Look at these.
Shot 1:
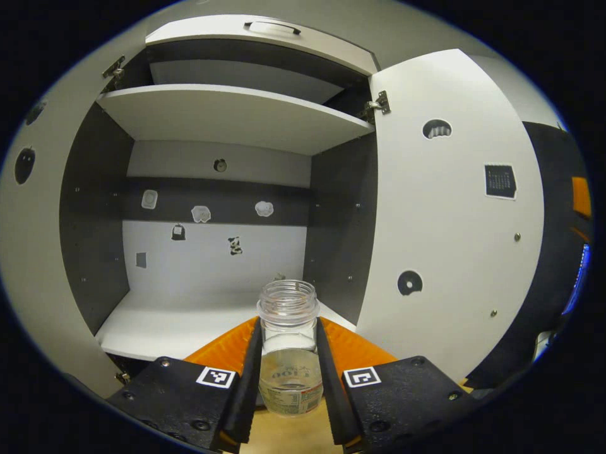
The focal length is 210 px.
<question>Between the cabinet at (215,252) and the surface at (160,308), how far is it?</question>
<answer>20.4 centimeters or so.</answer>
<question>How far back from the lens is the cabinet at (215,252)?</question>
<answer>Approximately 44.3 centimeters.</answer>
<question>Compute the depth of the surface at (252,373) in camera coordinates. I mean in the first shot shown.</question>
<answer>The depth is 6.7 centimeters.</answer>
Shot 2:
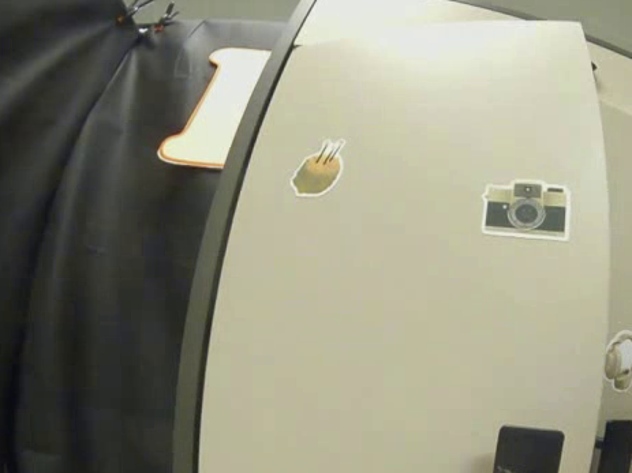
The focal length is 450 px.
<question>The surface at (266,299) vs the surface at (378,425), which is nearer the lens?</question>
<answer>The surface at (378,425) sits closer.</answer>
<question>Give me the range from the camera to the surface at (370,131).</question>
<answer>30.7 centimeters, roughly.</answer>
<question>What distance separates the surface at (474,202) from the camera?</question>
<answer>Roughly 25.3 centimeters from the viewpoint.</answer>
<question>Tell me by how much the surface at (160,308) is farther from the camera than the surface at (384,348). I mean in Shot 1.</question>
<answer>About 7.6 centimeters.</answer>
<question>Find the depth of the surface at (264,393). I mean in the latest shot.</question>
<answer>It's roughly 26.0 centimeters from the lens.</answer>
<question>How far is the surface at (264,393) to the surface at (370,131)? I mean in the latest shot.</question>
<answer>I get 21.6 centimeters.</answer>
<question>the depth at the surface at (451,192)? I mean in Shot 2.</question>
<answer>Somewhere near 26.2 centimeters.</answer>
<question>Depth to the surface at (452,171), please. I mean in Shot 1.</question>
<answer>The surface at (452,171) sits about 18.7 centimeters away.</answer>
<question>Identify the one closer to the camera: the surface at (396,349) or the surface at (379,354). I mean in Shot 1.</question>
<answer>Closer: the surface at (379,354)</answer>
